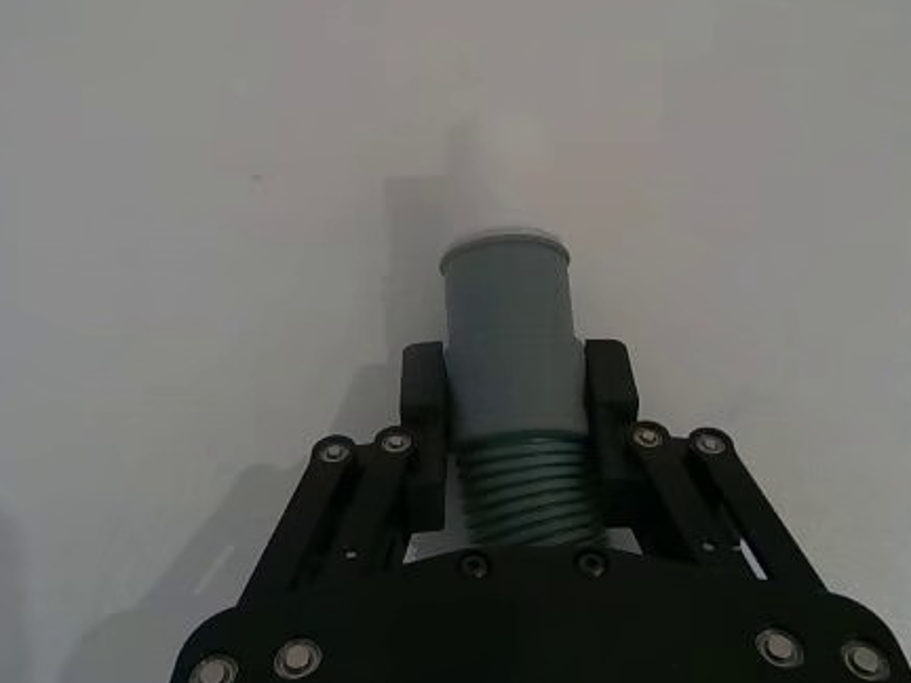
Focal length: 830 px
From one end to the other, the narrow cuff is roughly 4 centimetres.
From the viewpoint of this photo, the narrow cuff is 15 centimetres away.
